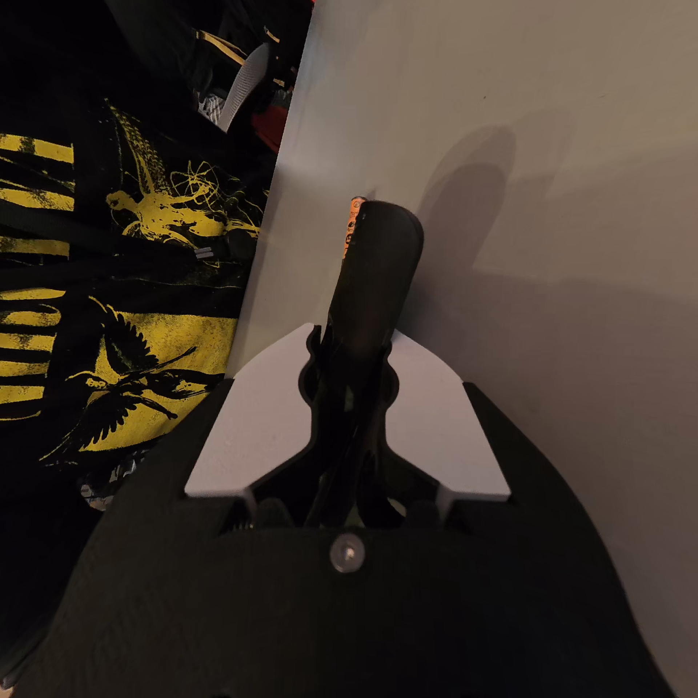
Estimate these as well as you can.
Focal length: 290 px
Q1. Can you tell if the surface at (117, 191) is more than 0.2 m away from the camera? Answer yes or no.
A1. yes

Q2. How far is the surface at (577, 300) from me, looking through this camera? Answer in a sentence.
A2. The camera is 0.090 m from the surface at (577, 300).

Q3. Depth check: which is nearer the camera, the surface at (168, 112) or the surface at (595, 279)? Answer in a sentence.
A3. Pretty sure it's the surface at (595, 279).

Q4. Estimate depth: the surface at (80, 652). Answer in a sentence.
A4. The camera is 0.041 m from the surface at (80, 652).

